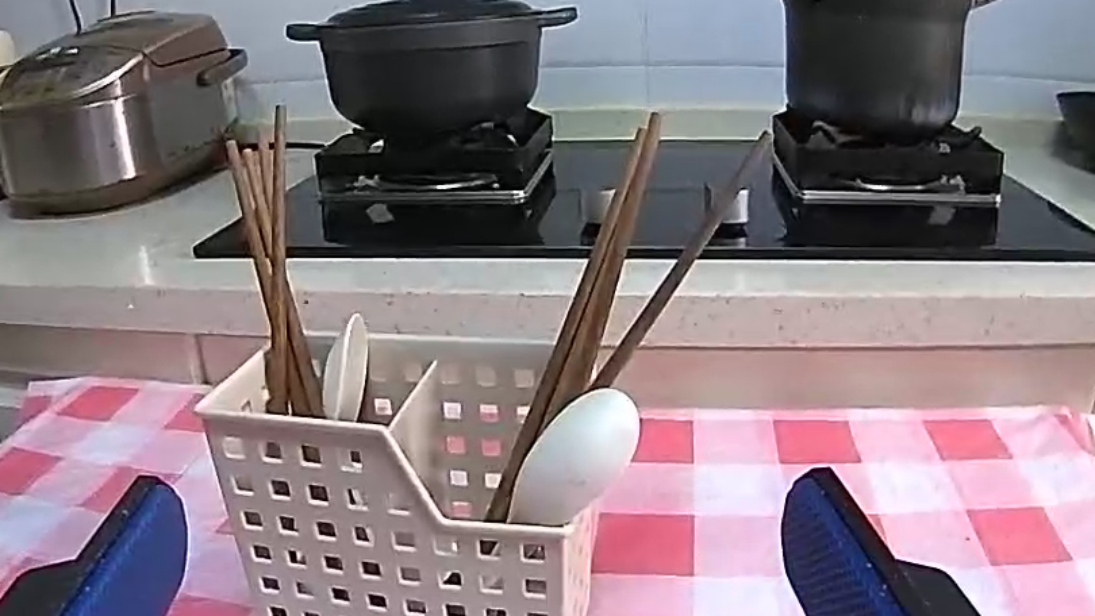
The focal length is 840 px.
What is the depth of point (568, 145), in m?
1.019
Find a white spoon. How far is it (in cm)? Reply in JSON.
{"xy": [590, 443], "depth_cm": 28.2}
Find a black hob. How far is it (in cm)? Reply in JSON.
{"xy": [1025, 230], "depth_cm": 61.1}
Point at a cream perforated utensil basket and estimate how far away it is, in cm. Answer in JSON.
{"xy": [372, 558], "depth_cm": 31.6}
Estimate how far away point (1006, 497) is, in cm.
43.0
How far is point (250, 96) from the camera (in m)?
1.200
